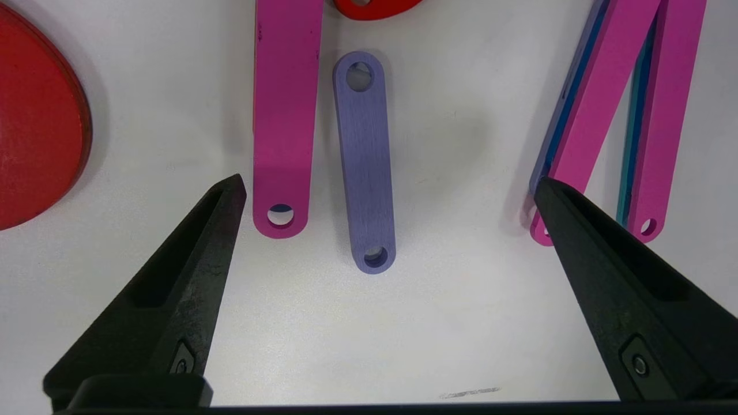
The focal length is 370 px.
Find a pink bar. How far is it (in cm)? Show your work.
Location: (285, 116)
Edge pixels: (253, 118), (314, 119)
Apparent span = √((314 − 253)² + (119 − 118)²) = 61 px
Physical span ≈ 2.0 cm
Depth = focal length × physical span / apparent span = 370 × 2.0 / 61 = 12.1 cm
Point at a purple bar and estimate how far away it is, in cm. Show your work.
Location: (364, 161)
Edge pixels: (356, 50), (375, 273)
Apparent span = √((375 − 356)² + (273 − 50)²) = 224 px
Physical span ≈ 8.7 cm
Depth = focal length × physical span / apparent span = 370 × 8.7 / 224 = 14.4 cm
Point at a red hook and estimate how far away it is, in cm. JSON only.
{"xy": [34, 138], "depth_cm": 11.0}
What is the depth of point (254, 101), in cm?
11.9
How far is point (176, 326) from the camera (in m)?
0.073
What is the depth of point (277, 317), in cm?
16.0
